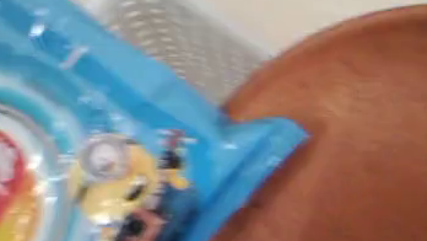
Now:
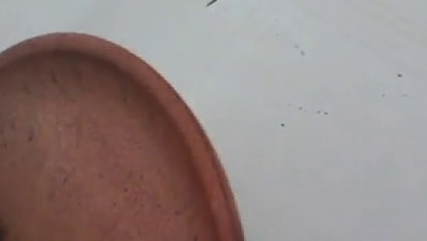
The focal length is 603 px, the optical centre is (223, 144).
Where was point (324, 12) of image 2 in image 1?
out of view
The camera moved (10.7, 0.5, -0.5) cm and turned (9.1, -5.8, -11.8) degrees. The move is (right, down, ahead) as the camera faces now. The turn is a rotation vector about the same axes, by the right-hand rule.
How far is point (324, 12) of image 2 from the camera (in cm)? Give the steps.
In image 1: out of view, so can't triangulate
Estimated depth ≈ 30.1 cm
